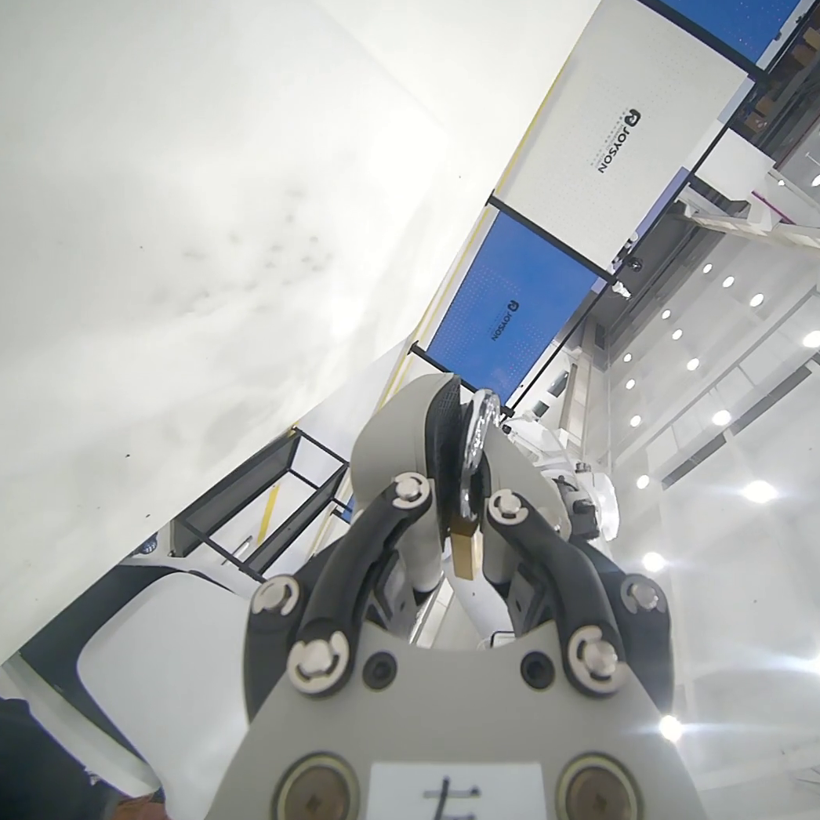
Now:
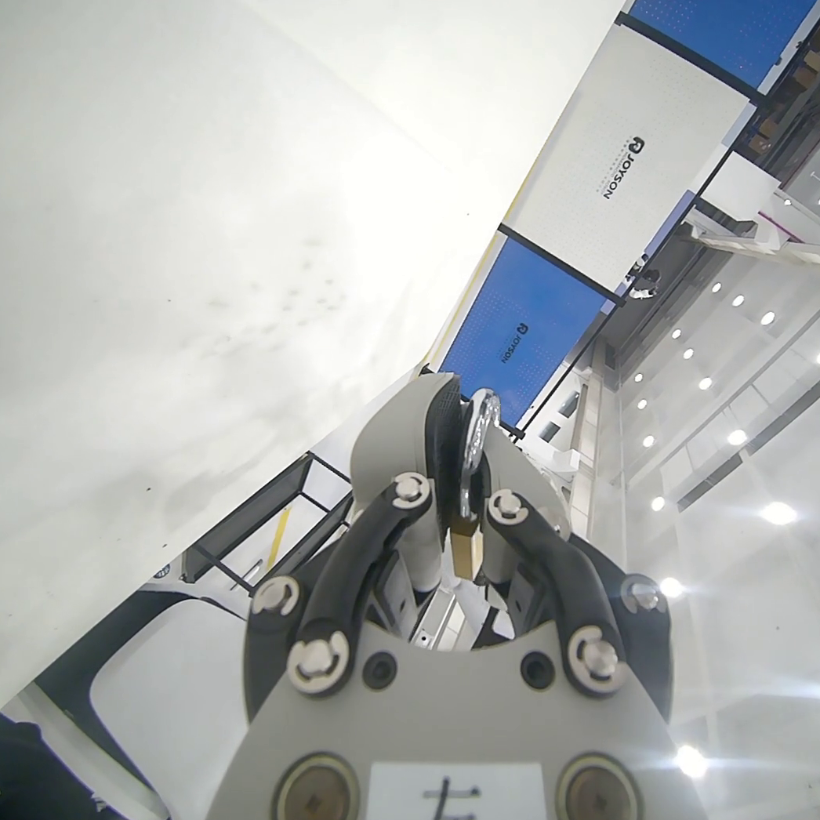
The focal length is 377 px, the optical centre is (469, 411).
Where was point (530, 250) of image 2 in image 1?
[522, 225]
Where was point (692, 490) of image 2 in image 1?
[676, 468]
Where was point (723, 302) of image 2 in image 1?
[714, 283]
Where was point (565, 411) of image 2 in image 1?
[554, 391]
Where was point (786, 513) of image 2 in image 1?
[767, 492]
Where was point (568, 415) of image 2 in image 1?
[557, 394]
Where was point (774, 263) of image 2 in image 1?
[766, 245]
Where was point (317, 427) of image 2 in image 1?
[303, 398]
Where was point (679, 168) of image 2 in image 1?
[674, 143]
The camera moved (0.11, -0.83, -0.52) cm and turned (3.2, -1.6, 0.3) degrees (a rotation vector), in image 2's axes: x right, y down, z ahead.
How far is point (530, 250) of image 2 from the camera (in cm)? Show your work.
Match in image 1: (522, 225)
Lens distortion: small
With the camera's turn undone = (522, 225) rotated by (-3.2, 1.6, -0.3) degrees = (530, 249)
Disparity in y = 249 - 250 = -1 px, too small to triangulate
Estimated depth ≈ 279.0 cm
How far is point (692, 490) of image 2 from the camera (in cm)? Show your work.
Match in image 1: (676, 468)
Lens distortion: small
With the camera's turn undone = (676, 468) rotated by (-3.2, 1.6, -0.3) degrees = (692, 490)
Disparity in x = 692 - 692 = 0 px, too small to triangulate
Estimated depth ≈ 533.1 cm
